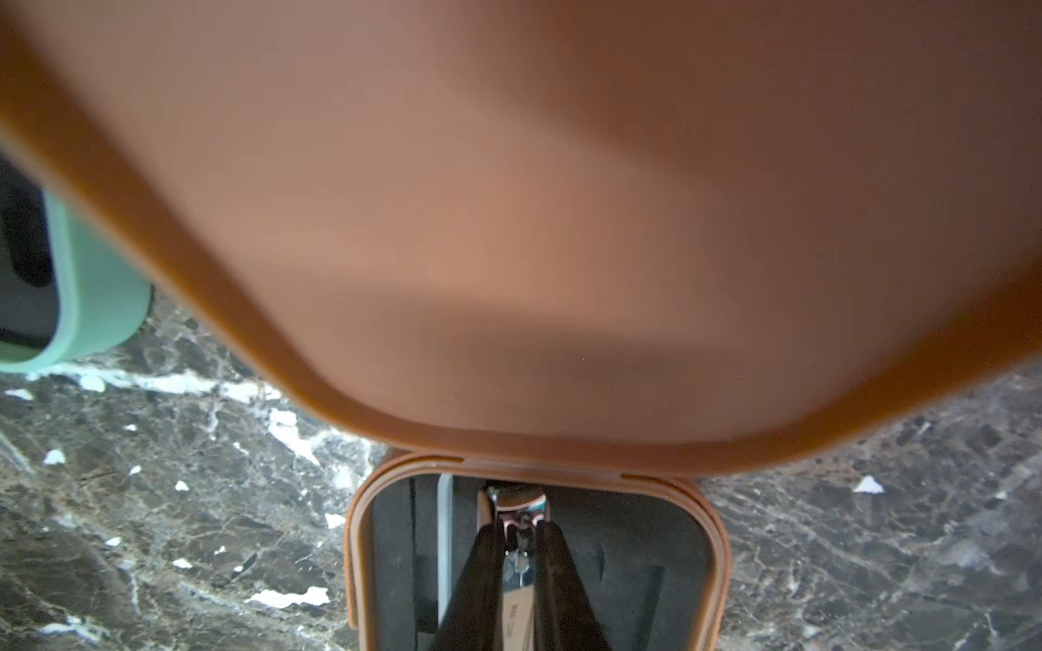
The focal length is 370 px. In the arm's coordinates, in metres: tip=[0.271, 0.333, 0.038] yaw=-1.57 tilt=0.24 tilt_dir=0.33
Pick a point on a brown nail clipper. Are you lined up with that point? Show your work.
Brown nail clipper: at (522, 563)
Where the gripper would land: (521, 509)
Error right in the picture: about 0.000 m
Error up in the picture: about -0.016 m
Picture right, in the arm's axes = (cos(yaw), sin(yaw)) = (cos(-1.57), sin(-1.57)) = (0.001, -1.000)
Picture up, in the arm's axes = (-sin(yaw), cos(yaw)) = (1.000, 0.001)
Move = error right * picture right + error up * picture up = 0.000 * (0.001, -1.000) + (-0.016) * (1.000, 0.001) = (-0.016, 0.000) m
Target = tip + move = (0.271, 0.333) + (-0.016, 0.000) = (0.255, 0.333) m
Length of the move = sqrt((-0.016)^2 + 0.000^2) = 0.016 m
Lined up (within 0.02 m)? 0.016 < 0.02, so yes
